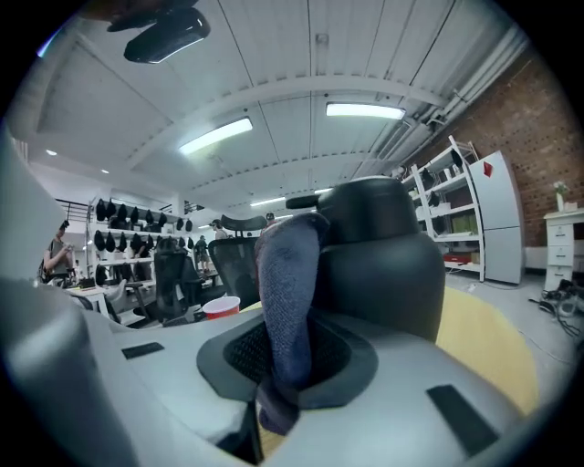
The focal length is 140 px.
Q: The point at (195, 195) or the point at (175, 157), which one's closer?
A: It looks like the point at (175, 157) is nearer.
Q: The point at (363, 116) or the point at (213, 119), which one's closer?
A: It looks like the point at (213, 119) is nearer.
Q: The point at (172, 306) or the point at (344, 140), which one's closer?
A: It looks like the point at (172, 306) is nearer.
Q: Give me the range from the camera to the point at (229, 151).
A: The point at (229, 151) sits about 2.37 m away.
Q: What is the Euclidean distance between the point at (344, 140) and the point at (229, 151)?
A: It comes to 2.41 m.
